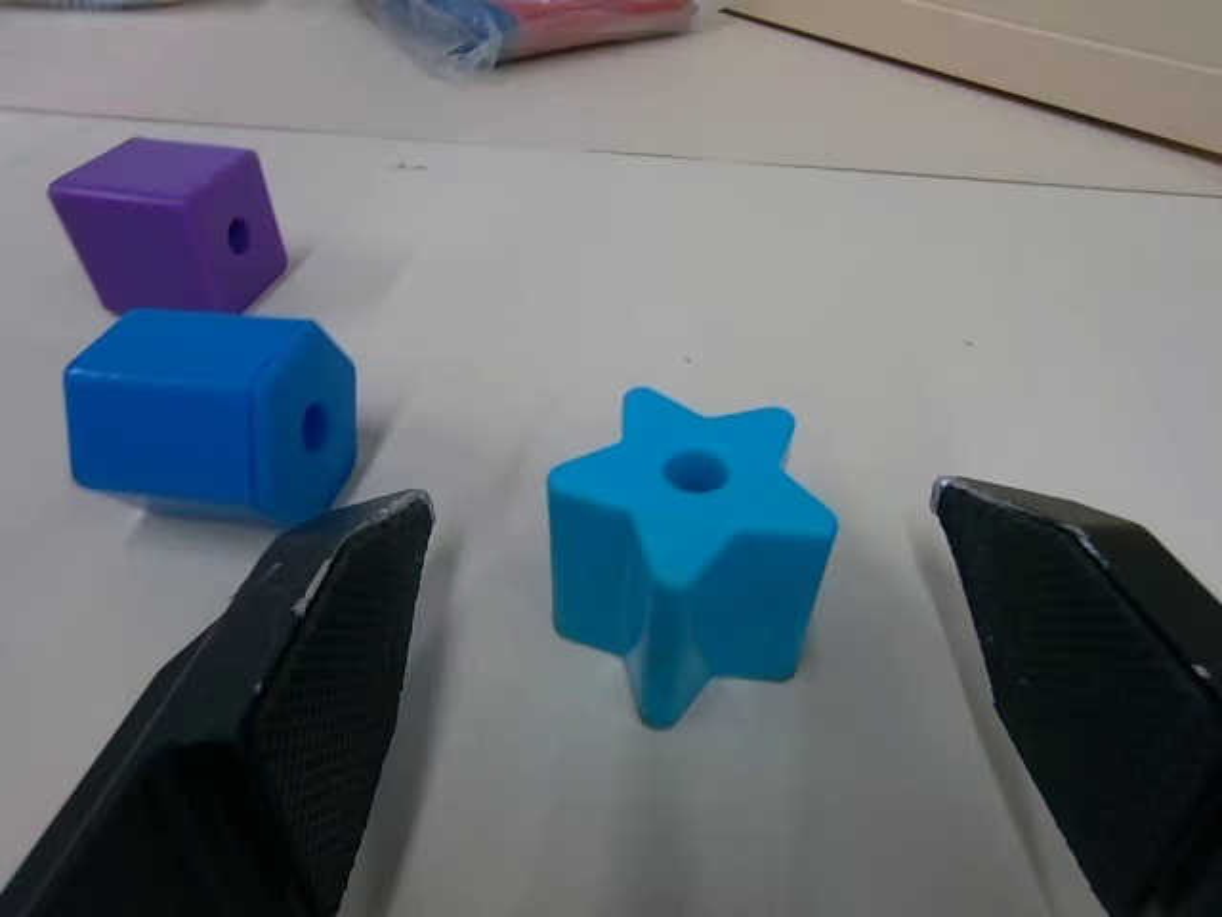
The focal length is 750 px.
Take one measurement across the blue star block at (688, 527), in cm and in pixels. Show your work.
True span ≈ 4.2 cm
Endpoints: (659, 729), (705, 417)
Apparent span = √((705 − 659)² + (729 − 417)²) = 315 px
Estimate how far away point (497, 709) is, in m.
0.099
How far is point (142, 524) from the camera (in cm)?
12.1
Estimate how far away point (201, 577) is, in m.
0.113
